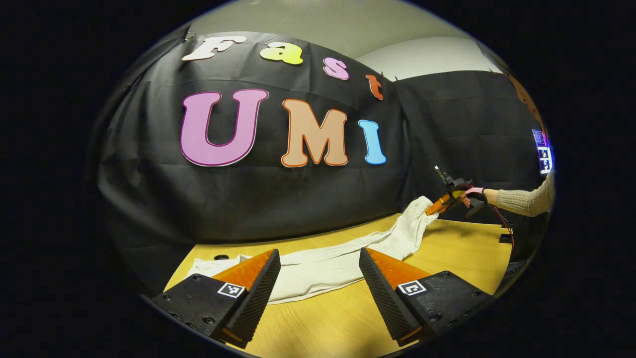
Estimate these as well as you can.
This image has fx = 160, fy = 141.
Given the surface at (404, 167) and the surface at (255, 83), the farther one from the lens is the surface at (404, 167).
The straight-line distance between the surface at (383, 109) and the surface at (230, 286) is 39 in.
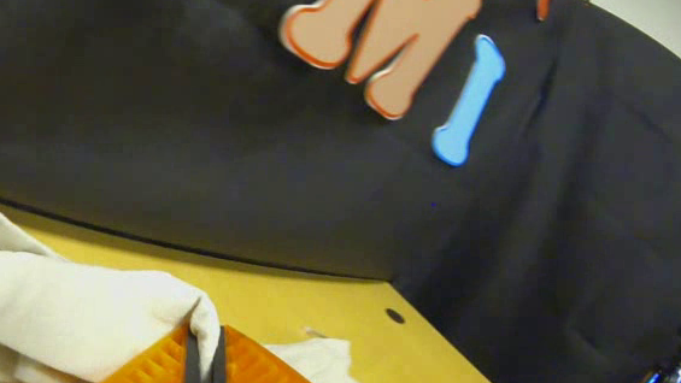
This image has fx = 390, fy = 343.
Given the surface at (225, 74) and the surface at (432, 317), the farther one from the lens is the surface at (432, 317).
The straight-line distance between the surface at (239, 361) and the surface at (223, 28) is 11 in.
